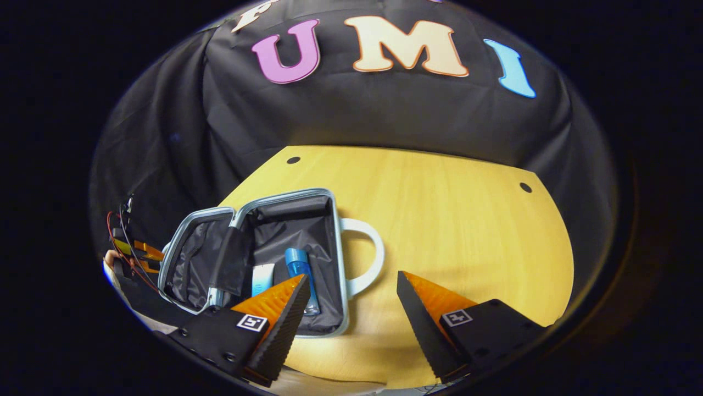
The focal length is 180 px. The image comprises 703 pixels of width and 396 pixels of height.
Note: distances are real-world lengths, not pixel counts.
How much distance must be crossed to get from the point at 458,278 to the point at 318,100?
0.718 metres

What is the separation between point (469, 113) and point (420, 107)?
172mm

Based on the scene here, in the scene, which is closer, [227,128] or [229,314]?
[229,314]

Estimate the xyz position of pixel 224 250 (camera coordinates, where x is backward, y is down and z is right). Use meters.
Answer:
(-0.253, 0.095, -0.231)

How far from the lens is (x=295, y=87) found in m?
0.495

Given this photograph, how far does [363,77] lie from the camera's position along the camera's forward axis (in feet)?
1.407

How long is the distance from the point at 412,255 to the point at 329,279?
0.164m

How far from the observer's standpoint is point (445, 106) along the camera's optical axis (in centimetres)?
42.8

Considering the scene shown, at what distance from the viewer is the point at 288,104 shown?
56.2cm

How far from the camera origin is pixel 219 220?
1.183 ft

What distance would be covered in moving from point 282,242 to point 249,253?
7.7 cm

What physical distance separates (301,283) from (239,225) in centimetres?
28.1

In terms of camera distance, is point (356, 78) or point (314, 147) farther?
point (314, 147)

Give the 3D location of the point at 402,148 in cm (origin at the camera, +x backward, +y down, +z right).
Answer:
(-61.5, -23.9, 19.4)

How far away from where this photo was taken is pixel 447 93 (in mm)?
389

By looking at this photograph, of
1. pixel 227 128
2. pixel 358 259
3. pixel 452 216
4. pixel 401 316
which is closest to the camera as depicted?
pixel 401 316

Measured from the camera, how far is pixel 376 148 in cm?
66.5

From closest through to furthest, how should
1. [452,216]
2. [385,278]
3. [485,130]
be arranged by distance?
[385,278], [452,216], [485,130]

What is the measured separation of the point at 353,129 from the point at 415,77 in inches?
12.58

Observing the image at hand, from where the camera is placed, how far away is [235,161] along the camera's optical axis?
2.759 ft

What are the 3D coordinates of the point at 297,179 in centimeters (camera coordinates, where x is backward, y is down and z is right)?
(-56.4, -9.4, -17.8)

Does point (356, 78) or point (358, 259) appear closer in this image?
point (358, 259)

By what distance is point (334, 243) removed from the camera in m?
0.284
